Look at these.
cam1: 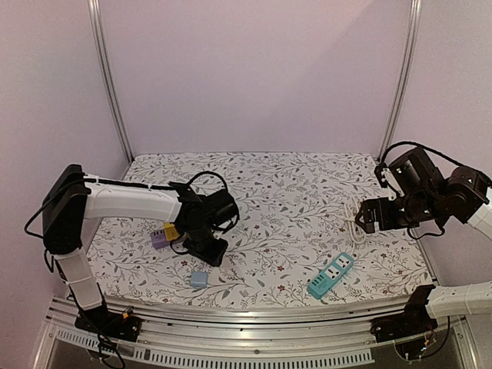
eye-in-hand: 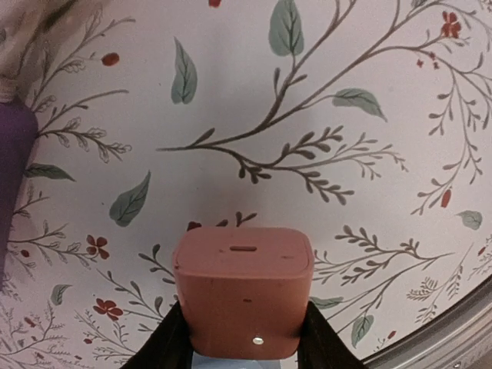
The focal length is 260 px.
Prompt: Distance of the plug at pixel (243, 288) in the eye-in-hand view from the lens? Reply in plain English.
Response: The distance between the lens and the plug at pixel (243, 288) in the eye-in-hand view is 6.7 cm.

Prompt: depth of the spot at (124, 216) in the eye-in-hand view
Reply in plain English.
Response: The distance from the camera to the spot at (124, 216) in the eye-in-hand view is 11.3 cm.

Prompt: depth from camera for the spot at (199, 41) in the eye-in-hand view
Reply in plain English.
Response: The camera sees the spot at (199, 41) in the eye-in-hand view at a depth of 9.1 cm.

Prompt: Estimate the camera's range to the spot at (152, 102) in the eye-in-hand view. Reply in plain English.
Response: The distance from the camera to the spot at (152, 102) in the eye-in-hand view is 9.8 cm.

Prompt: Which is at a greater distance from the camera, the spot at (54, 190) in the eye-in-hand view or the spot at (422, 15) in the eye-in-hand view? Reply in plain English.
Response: Of the spot at (54, 190) in the eye-in-hand view and the spot at (422, 15) in the eye-in-hand view, the camera is farther from the spot at (54, 190) in the eye-in-hand view.

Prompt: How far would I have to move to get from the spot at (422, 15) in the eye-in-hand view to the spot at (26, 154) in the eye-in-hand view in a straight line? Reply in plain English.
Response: The vector from the spot at (422, 15) in the eye-in-hand view to the spot at (26, 154) in the eye-in-hand view has a length of 20.4 cm.

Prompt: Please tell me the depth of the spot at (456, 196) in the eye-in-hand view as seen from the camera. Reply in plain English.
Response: Seen from the camera, the spot at (456, 196) in the eye-in-hand view lies at a depth of 11.3 cm.

